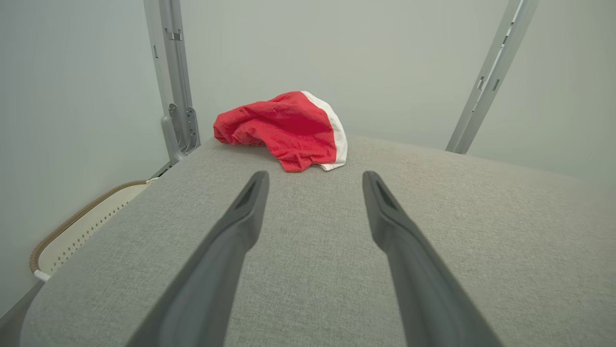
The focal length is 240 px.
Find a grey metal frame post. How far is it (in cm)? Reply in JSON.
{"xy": [473, 113], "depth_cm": 76.1}
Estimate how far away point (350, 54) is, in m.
0.730
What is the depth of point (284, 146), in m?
0.390
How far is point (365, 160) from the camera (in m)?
0.415
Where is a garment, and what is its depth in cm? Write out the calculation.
Location: (289, 123)
Opposite edges: (214, 135), (343, 129)
Size in pixels = √((343 − 214)² + (135 − 129)²) = 129 px
Real size ≈ 22.5 cm
Depth = focal length × real size / size in pixels = 240 × 22.5 / 129 = 41.9 cm
